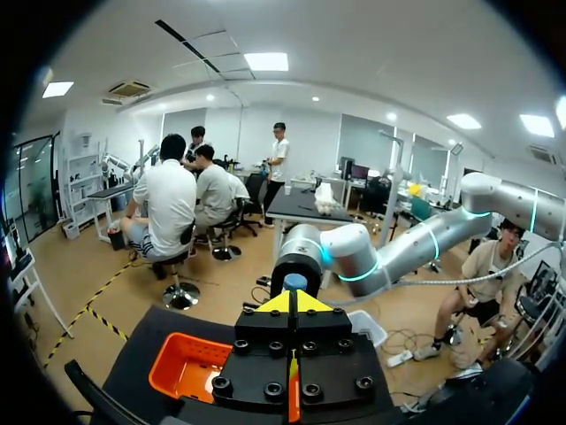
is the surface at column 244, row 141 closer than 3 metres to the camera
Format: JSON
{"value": false}
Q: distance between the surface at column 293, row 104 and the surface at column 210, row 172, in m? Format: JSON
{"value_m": 3.442}
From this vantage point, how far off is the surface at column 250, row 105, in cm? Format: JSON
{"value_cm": 420.0}
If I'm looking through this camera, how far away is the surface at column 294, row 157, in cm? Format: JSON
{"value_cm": 470.6}
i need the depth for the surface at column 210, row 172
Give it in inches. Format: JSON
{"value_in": 68.6}
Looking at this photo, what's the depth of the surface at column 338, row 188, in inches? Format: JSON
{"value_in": 181.1}
